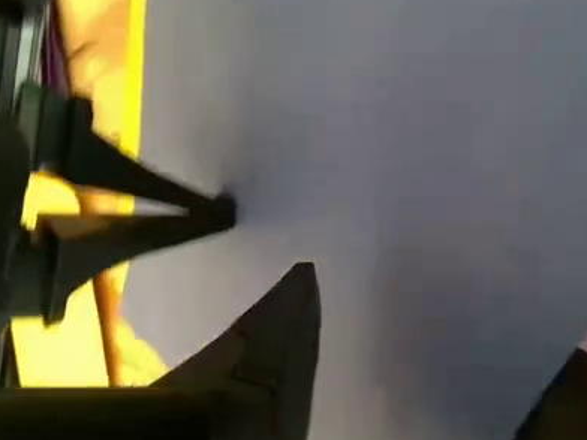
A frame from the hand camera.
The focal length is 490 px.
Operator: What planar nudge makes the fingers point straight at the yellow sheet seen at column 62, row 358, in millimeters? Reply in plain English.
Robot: Move 220 mm left and 194 mm down.
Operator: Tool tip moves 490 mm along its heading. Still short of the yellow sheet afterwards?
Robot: no
